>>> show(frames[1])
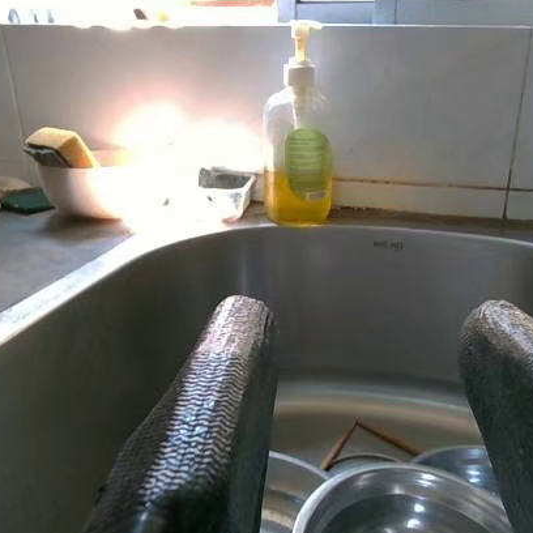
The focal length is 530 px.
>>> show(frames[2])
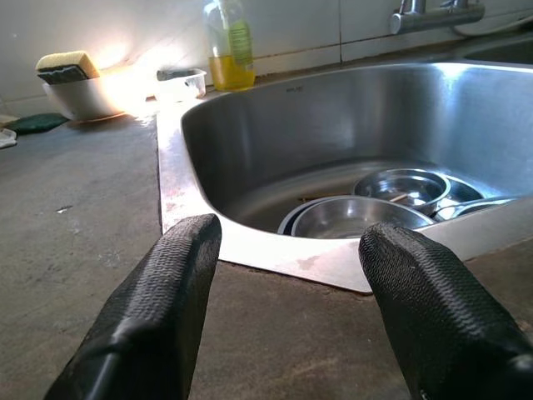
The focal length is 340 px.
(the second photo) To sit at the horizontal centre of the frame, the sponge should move right.
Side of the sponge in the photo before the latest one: left.
